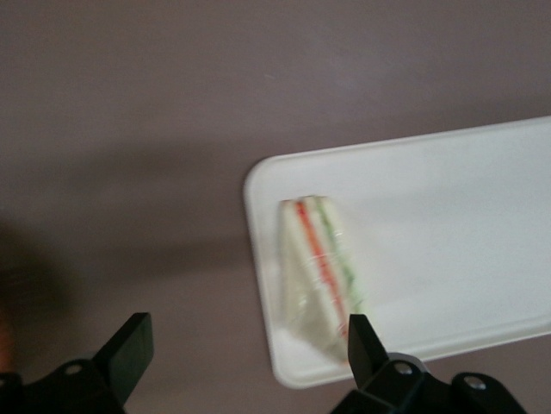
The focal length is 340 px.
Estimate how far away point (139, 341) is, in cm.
13.6
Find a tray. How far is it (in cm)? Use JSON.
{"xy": [448, 216], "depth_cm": 35.7}
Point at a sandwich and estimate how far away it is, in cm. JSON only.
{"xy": [313, 260], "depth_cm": 29.9}
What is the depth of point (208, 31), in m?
0.282
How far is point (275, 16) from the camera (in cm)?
28.6
